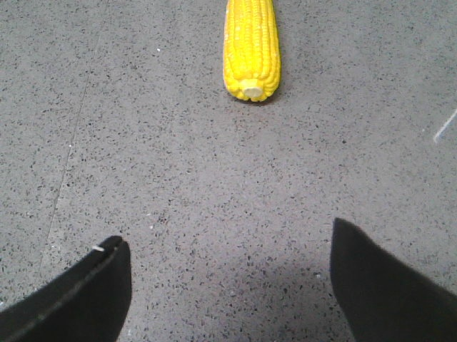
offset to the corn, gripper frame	0.017 m right, 0.060 m up, 0.224 m forward
